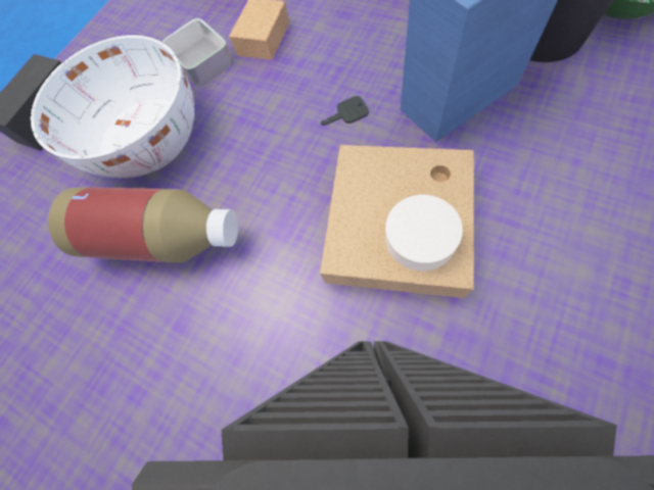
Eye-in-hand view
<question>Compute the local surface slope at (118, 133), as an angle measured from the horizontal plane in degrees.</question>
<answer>0</answer>
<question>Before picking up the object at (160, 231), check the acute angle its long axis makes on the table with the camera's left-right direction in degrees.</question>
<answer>6</answer>
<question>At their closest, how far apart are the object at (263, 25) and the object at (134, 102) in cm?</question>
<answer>7.1</answer>
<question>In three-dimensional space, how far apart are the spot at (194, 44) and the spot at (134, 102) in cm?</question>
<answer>10.2</answer>
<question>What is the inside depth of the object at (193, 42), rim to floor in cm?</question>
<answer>2.2</answer>
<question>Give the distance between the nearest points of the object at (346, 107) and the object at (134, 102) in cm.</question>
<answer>12.3</answer>
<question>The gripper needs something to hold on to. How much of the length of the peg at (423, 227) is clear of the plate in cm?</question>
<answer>2.0</answer>
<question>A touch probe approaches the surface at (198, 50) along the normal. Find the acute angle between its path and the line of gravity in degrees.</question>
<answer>0</answer>
